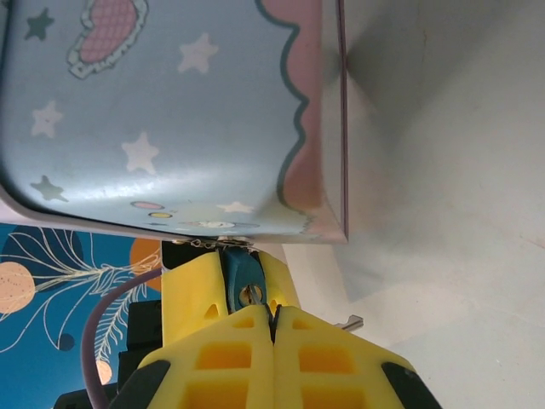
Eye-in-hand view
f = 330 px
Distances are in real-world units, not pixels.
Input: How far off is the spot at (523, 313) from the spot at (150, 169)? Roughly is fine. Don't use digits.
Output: six inches
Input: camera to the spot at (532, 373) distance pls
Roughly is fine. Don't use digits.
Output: six inches
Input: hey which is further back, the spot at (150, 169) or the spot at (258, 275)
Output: the spot at (258, 275)
